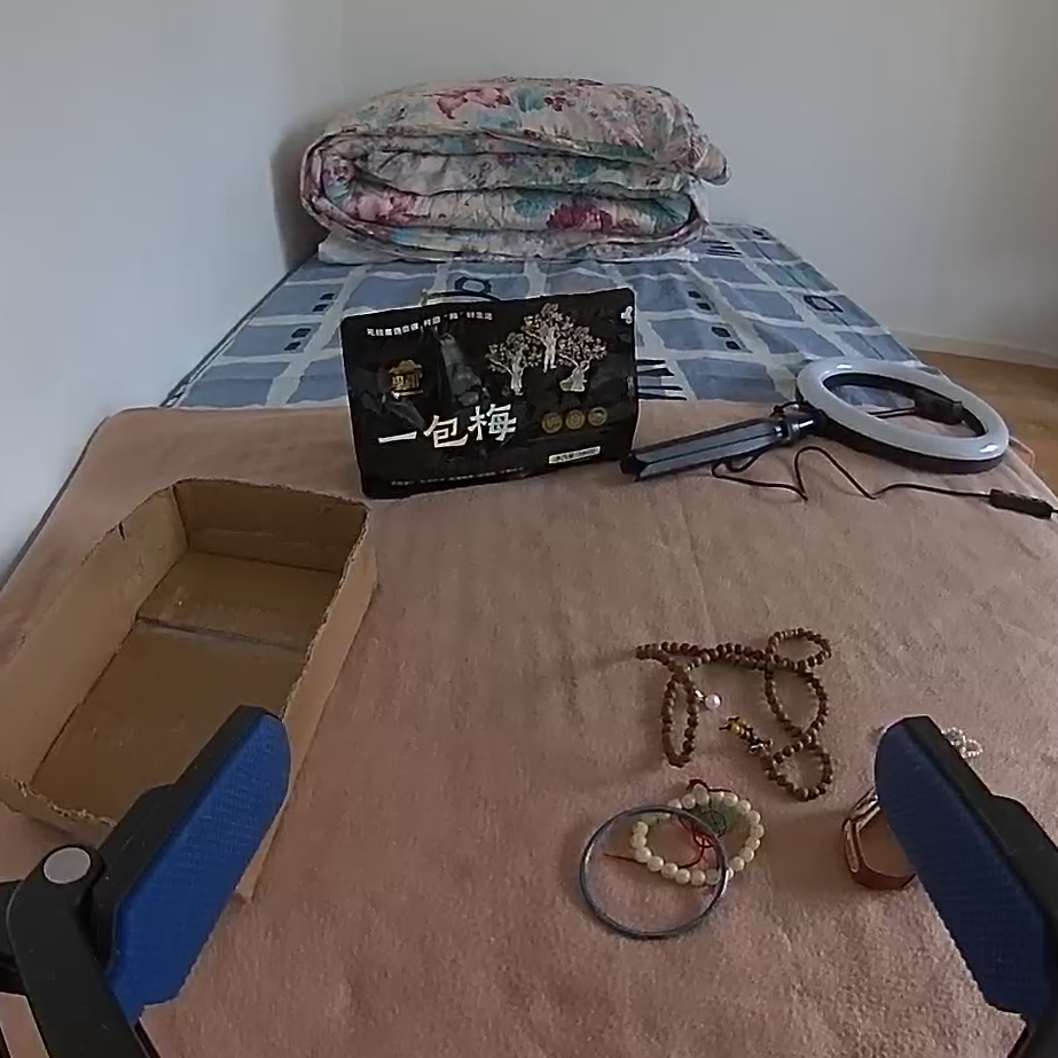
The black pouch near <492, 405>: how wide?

roughly 6.0 inches

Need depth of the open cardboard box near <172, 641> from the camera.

roughly 15.8 inches

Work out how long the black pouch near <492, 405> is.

roughly 9.3 inches

